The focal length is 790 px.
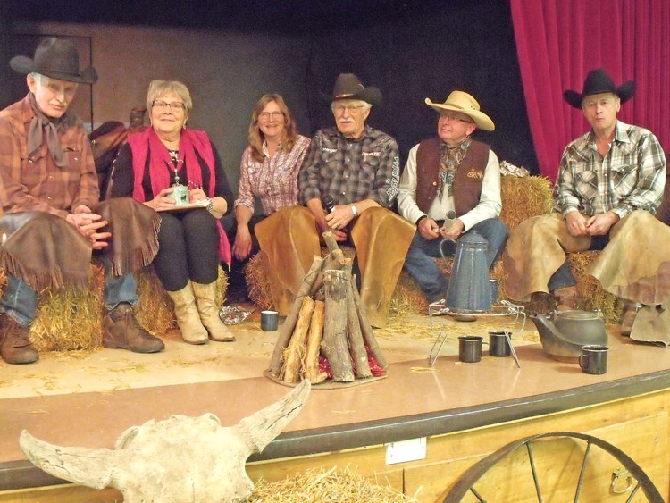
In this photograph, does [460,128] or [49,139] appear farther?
[460,128]

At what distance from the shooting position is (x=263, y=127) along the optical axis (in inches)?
168

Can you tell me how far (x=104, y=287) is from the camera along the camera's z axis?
336cm

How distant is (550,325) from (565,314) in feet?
0.27

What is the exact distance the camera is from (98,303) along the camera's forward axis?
3.34 meters

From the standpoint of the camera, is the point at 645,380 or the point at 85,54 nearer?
the point at 645,380

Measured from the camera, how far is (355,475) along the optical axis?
2.25 meters

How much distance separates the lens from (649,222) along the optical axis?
3.64 metres

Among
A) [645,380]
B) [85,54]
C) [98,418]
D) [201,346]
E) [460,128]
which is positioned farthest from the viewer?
[85,54]

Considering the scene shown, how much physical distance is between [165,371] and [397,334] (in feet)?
3.80

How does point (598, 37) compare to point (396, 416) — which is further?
point (598, 37)

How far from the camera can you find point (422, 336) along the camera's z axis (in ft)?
11.9

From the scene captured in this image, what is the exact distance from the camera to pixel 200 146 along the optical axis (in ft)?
12.2

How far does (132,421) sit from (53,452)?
50cm

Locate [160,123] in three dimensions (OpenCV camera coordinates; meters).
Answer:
(-0.79, -0.57, 3.56)

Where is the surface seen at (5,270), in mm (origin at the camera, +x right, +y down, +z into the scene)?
(-1270, 72, 3044)

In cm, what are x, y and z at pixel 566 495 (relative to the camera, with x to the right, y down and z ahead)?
(79, 83, 270)

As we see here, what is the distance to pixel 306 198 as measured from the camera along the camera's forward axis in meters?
4.04

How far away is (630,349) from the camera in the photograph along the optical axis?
338cm

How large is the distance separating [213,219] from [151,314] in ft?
1.69

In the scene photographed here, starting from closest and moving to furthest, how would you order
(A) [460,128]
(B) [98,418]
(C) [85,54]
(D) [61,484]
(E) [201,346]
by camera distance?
(D) [61,484] < (B) [98,418] < (E) [201,346] < (A) [460,128] < (C) [85,54]

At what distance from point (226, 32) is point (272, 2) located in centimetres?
39

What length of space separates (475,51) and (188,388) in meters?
3.08
